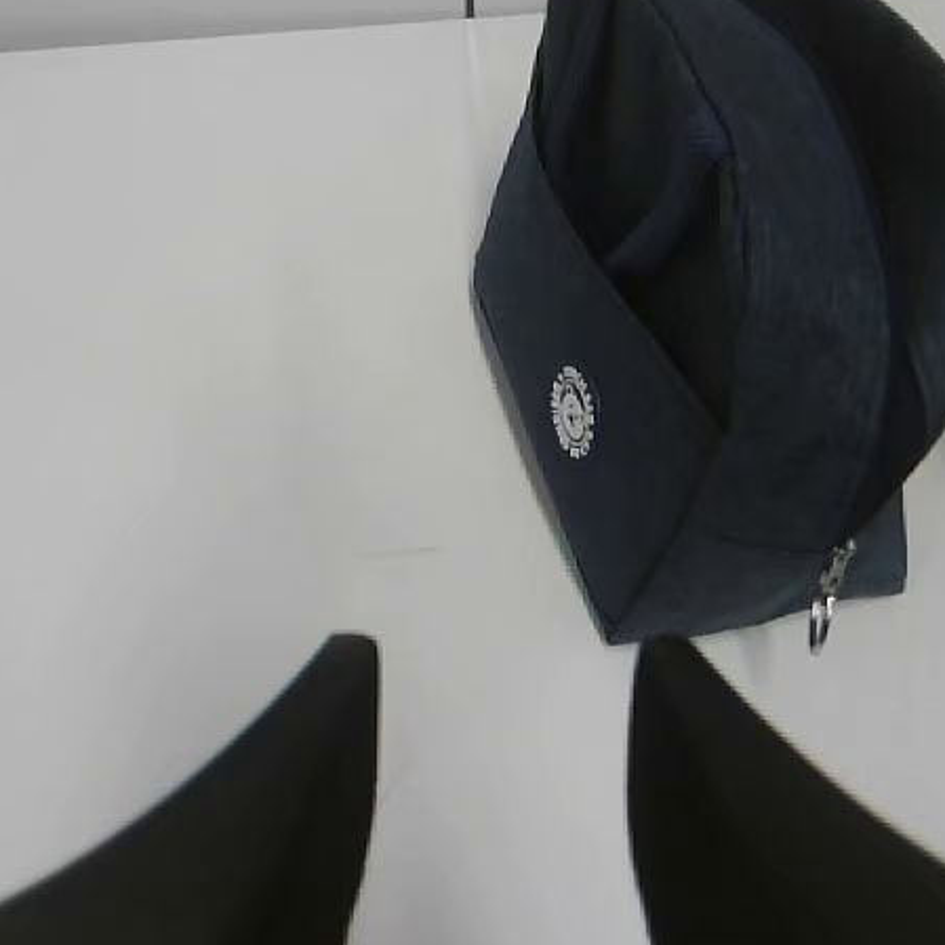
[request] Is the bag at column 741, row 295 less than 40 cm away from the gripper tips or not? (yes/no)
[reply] Yes.
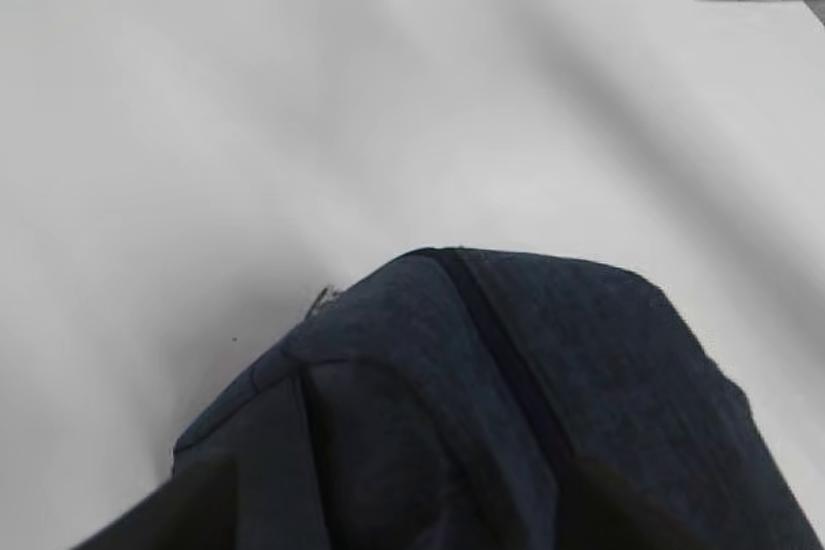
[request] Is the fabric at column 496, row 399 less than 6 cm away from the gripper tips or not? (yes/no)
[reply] Yes.
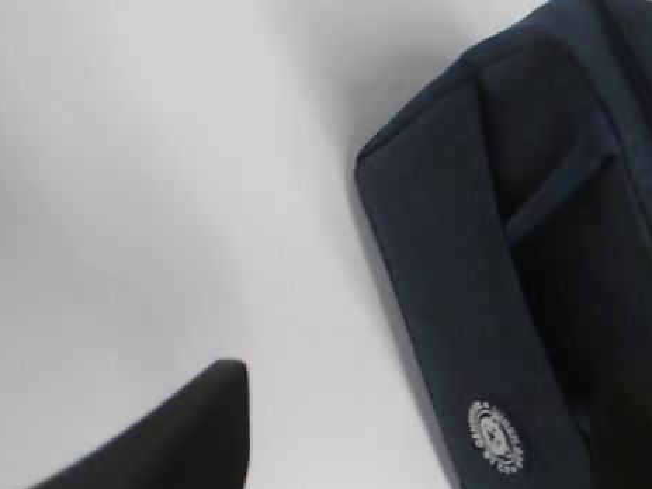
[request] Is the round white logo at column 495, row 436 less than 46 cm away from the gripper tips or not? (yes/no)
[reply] Yes.
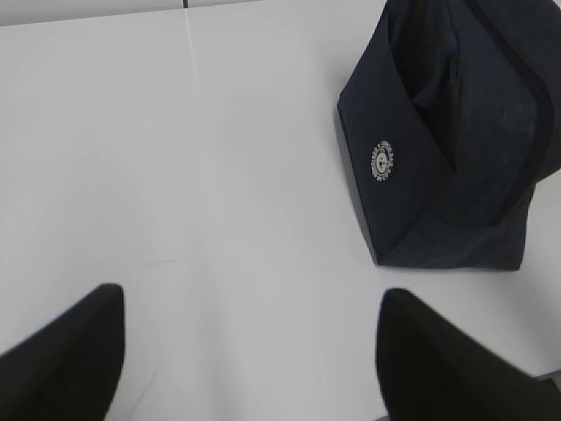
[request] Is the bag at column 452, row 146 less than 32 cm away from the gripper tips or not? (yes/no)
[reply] Yes.
